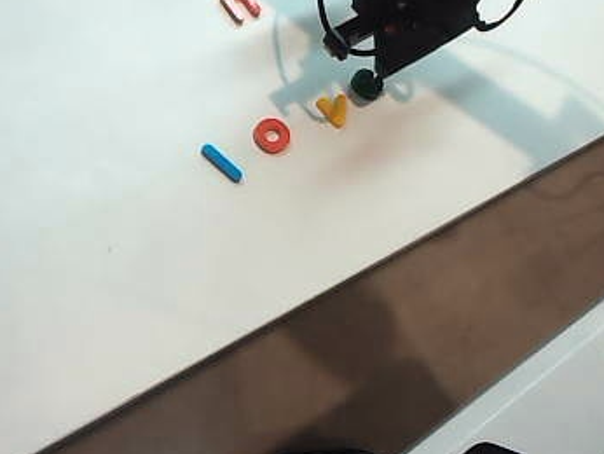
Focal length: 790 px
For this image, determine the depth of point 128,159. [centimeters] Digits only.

51.1

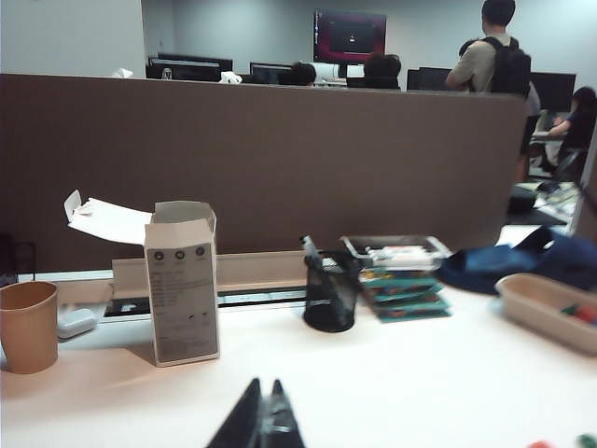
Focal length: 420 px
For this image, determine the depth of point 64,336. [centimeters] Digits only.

59.5

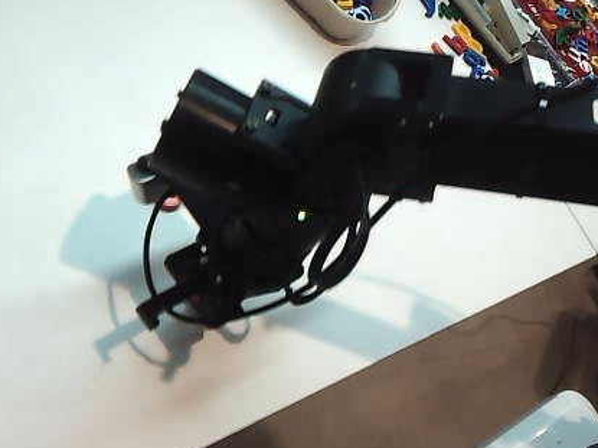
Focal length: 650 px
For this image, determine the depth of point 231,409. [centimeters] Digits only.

50.7

